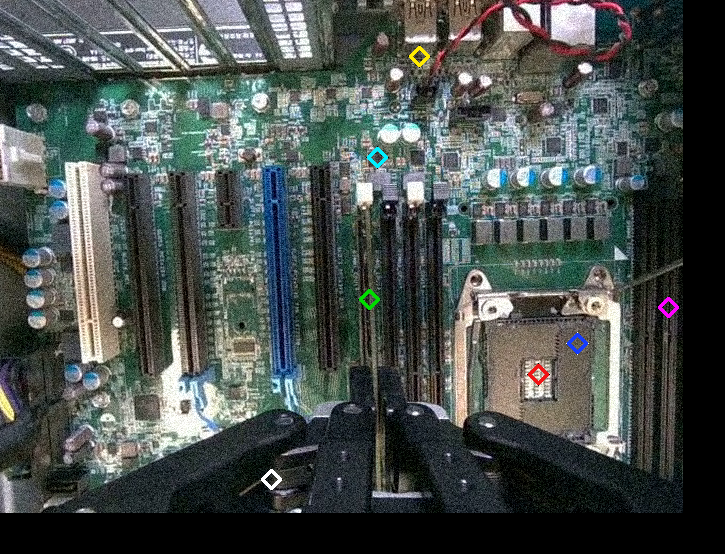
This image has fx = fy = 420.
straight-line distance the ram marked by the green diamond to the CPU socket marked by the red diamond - 8.8 cm
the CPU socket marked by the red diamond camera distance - 19.4 cm
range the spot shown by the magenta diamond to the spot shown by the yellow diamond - 16.0 cm
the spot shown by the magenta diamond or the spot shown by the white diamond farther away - the spot shown by the magenta diamond
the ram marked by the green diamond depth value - 18.2 cm
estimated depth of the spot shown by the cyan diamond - 18.8 cm
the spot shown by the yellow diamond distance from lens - 18.3 cm
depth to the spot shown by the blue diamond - 19.2 cm
